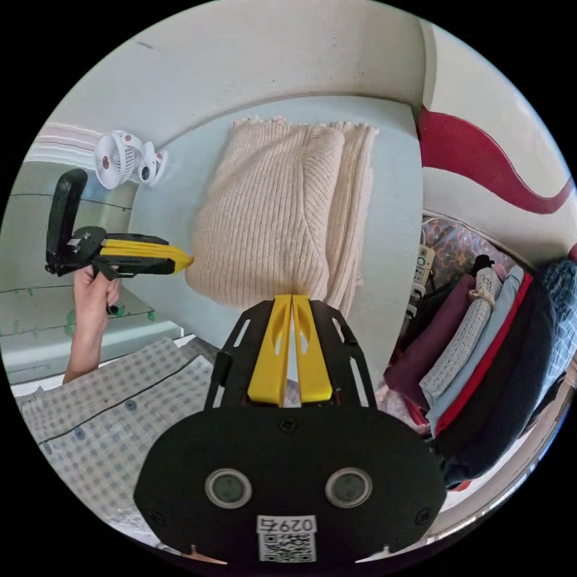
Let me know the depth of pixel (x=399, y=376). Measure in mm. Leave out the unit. 195
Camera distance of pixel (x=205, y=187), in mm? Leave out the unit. 270
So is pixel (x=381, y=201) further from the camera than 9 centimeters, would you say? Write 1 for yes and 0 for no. 1
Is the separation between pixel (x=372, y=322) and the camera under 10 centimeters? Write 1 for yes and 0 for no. 0
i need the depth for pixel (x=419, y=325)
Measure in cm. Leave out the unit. 32.3
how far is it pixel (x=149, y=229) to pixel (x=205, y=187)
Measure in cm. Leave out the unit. 24.3
